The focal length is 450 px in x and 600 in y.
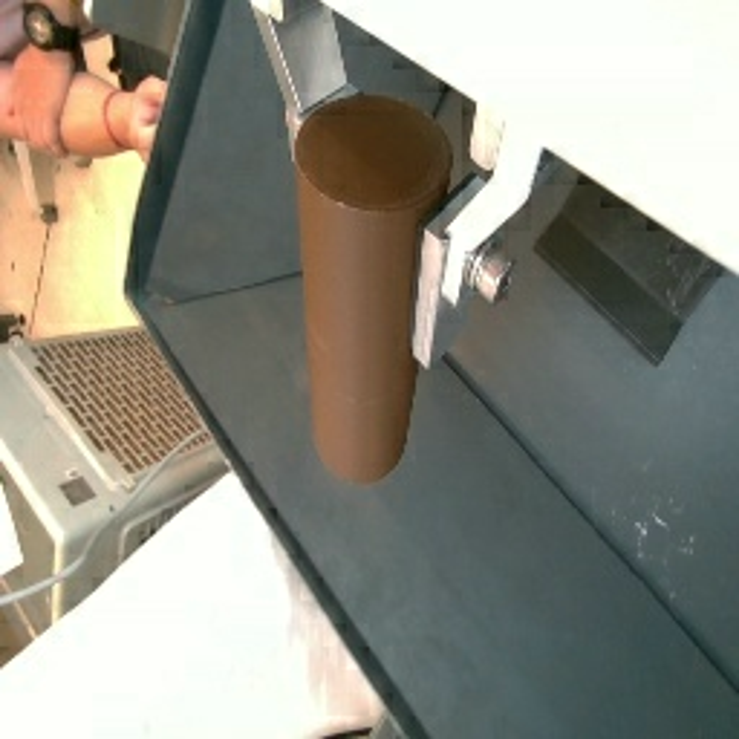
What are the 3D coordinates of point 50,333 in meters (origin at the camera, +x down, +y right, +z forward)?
(-0.141, -1.627, 2.336)

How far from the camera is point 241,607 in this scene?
0.39m

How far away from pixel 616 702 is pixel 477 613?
0.389ft

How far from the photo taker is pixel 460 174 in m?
0.44

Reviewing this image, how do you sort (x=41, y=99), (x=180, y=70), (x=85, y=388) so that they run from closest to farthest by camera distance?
1. (x=180, y=70)
2. (x=41, y=99)
3. (x=85, y=388)

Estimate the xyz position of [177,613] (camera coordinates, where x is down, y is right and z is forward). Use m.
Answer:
(0.141, -0.142, 0.345)

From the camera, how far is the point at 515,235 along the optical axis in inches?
16.60

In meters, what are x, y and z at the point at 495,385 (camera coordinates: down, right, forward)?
(0.012, 0.133, 0.448)

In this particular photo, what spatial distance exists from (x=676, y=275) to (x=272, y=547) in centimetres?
38.8

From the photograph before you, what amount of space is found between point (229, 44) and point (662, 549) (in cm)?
50.5

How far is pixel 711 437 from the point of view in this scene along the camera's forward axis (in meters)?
0.36

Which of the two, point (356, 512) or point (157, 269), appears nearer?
point (356, 512)

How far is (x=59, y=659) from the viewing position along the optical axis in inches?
11.26

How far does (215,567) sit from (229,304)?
21.0 centimetres

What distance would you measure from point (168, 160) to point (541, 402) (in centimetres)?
41.2

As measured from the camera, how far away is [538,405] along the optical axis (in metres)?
0.43

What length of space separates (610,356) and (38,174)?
8.120 feet

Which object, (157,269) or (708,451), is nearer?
(708,451)

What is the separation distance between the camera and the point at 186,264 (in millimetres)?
476

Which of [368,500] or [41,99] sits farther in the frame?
[41,99]

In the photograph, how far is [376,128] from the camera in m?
0.12

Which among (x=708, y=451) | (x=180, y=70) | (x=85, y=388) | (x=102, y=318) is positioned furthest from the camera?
(x=102, y=318)

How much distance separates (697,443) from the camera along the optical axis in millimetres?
367
